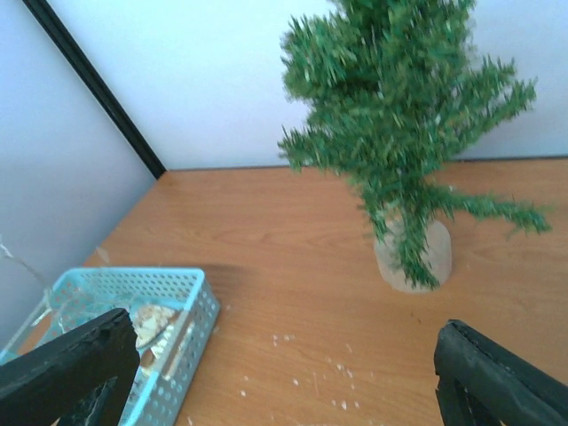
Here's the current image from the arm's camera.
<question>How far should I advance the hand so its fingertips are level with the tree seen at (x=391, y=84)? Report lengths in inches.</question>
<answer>Estimated 7.5in.</answer>
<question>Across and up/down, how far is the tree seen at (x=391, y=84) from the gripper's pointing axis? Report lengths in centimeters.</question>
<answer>Go 7.2cm right and 3.9cm up.</answer>
